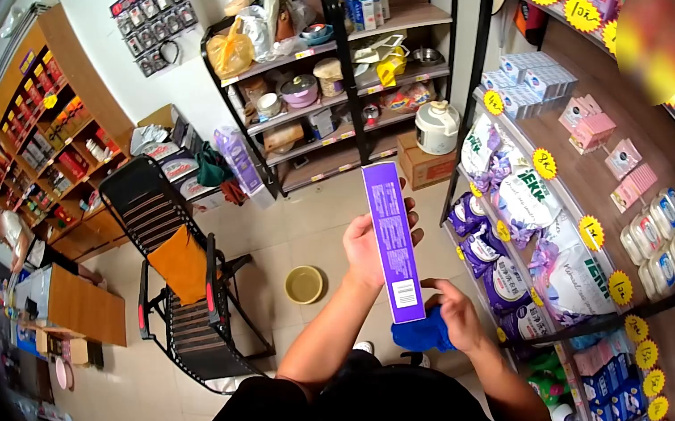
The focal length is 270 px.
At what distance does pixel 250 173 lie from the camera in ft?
5.917

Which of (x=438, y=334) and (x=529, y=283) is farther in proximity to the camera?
(x=529, y=283)

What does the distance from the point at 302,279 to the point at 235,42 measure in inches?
55.70

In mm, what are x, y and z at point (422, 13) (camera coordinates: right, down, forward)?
(483, -1188, 1278)

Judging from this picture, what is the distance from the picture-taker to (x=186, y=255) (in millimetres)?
1275

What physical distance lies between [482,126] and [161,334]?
2003mm

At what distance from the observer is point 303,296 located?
5.331 ft

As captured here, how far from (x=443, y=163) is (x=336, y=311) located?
1.549 metres

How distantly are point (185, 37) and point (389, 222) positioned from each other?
1.514 metres

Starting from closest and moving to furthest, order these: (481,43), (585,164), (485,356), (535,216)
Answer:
1. (485,356)
2. (585,164)
3. (481,43)
4. (535,216)

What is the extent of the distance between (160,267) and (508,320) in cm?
194.7

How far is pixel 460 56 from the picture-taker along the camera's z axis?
1.379 metres

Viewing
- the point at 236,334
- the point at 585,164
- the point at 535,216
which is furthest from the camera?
the point at 236,334

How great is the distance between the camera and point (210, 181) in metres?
1.712

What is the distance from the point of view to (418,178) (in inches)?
70.17

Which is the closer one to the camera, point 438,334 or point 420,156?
point 438,334

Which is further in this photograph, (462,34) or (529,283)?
(462,34)

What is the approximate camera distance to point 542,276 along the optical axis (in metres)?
0.737

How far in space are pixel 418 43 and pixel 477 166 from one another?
1060 millimetres

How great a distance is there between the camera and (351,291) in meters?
0.419

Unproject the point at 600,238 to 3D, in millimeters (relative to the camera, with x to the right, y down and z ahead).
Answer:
(641, 89, 439)

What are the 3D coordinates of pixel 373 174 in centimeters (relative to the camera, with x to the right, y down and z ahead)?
(4.7, -4.7, 35.7)

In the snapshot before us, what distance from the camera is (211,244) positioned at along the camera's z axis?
4.514ft
